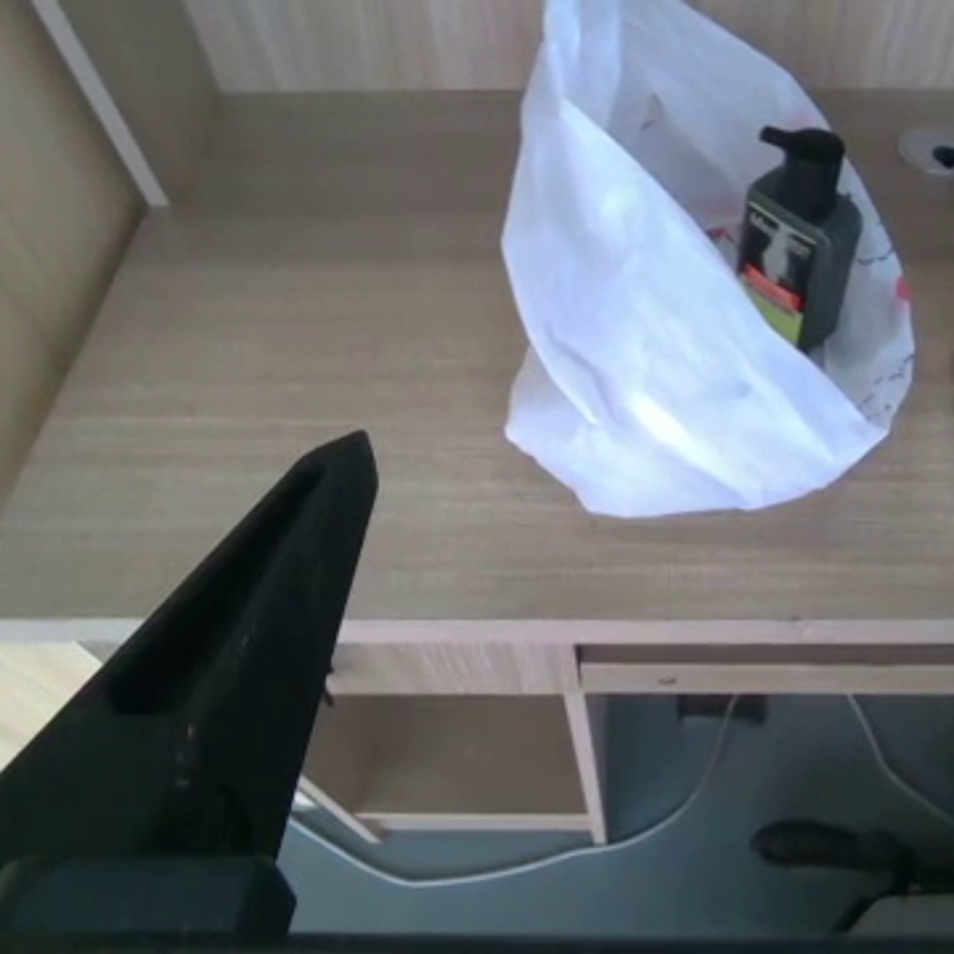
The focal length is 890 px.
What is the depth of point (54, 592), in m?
0.448
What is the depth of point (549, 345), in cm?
44.4
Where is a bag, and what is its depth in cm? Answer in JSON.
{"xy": [650, 345], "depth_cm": 41.5}
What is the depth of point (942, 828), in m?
1.014
